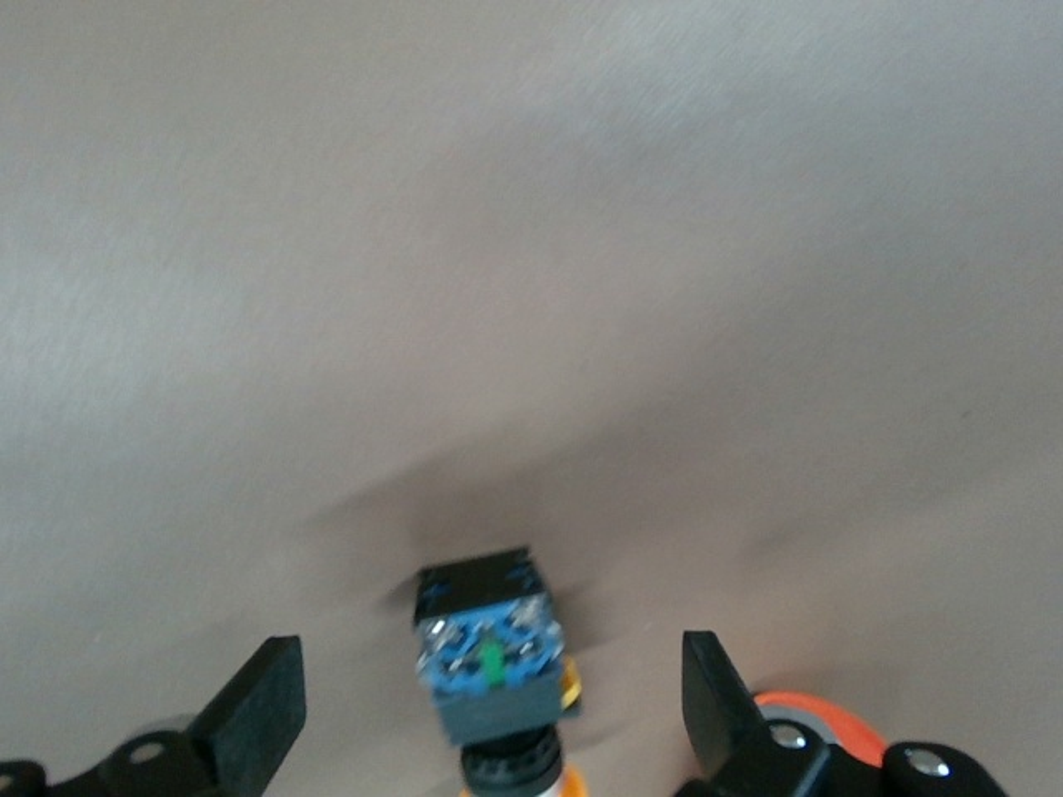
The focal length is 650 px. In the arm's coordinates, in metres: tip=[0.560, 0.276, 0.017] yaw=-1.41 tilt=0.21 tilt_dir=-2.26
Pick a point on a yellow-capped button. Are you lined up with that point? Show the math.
Yellow-capped button: pixel (494, 651)
Spot straight below the gripper: (496, 648)
Offset right in the picture ≈ -0.001 m
Offset up in the picture ≈ 0.001 m
Picture right, in the arm's axes = (cos(yaw), sin(yaw)) = (cos(-1.41), sin(-1.41)) = (0.160, -0.987)
Picture up, in the arm's axes = (-sin(yaw), cos(yaw)) = (0.987, 0.160)
Move = offset right × picture right + offset up × picture up = -0.001 × (0.160, -0.987) + 0.001 × (0.987, 0.160) = (0.001, 0.001) m
Goal = tip + move = (0.560, 0.276) + (0.001, 0.001) = (0.561, 0.277) m
Distance to move = √(0.001² + 0.001²) = 0.001 m
Lined up (within 0.02 m)? 0.001 < 0.02, so yes
